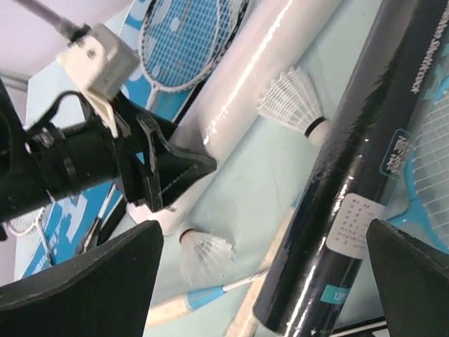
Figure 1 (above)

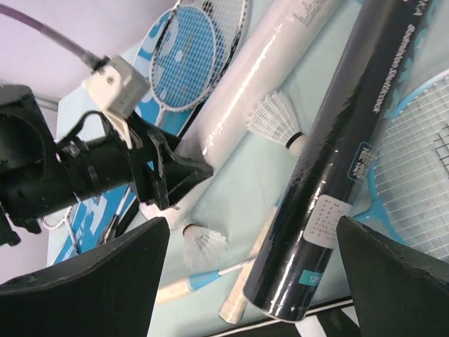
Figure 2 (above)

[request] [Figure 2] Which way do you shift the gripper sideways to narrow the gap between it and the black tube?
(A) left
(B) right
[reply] B
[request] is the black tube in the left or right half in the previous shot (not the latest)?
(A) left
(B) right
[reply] B
